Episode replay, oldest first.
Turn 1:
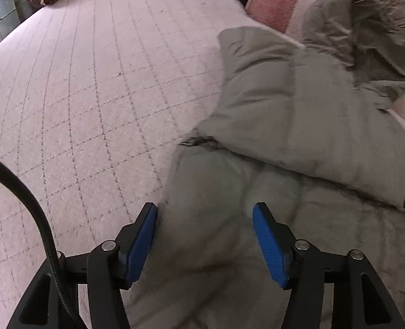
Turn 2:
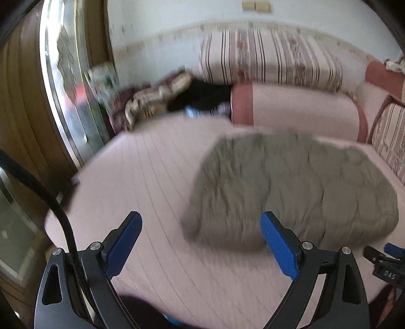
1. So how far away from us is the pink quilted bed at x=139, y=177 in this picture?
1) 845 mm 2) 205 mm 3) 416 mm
3
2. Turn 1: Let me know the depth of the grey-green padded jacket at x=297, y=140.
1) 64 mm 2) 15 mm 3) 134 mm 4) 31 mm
3
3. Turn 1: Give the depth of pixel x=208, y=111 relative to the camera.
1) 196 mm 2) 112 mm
1
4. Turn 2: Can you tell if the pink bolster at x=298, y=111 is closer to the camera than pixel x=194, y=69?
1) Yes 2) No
1
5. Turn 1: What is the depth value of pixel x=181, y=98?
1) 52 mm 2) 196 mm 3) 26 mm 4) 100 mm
2
